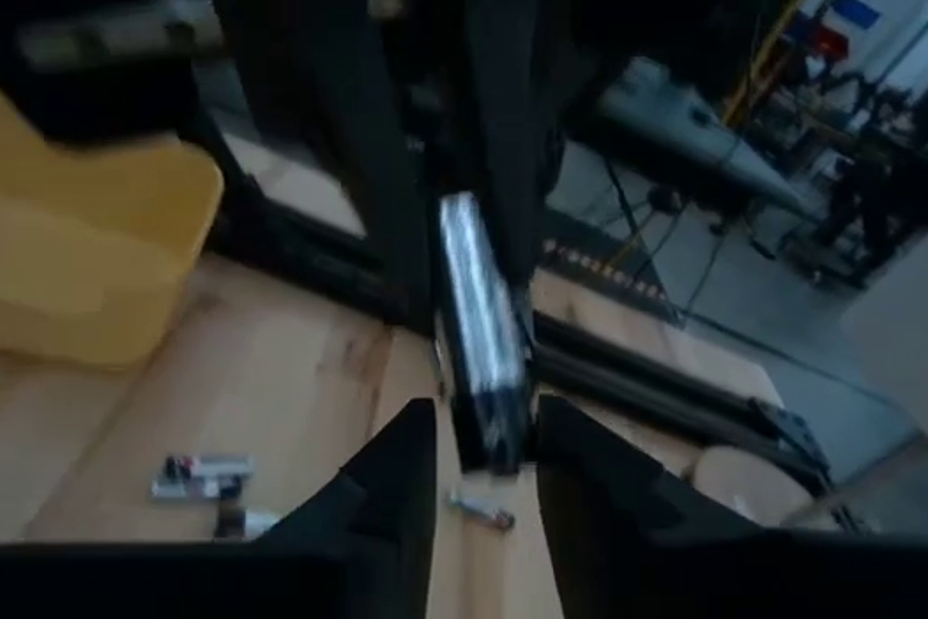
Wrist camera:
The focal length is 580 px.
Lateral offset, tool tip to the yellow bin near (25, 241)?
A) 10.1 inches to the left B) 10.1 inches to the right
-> A
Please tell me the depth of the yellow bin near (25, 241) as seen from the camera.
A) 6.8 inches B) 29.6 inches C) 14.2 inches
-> C
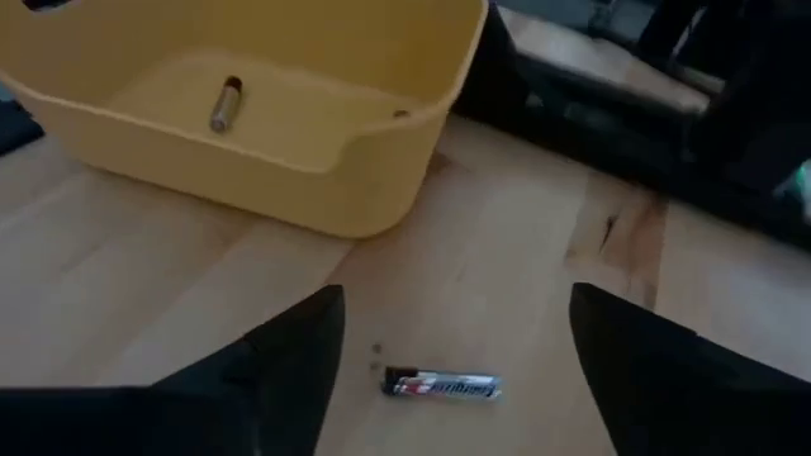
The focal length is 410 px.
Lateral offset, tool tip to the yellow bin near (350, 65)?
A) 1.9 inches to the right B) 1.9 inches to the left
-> B
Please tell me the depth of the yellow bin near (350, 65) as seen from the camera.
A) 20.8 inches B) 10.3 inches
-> B
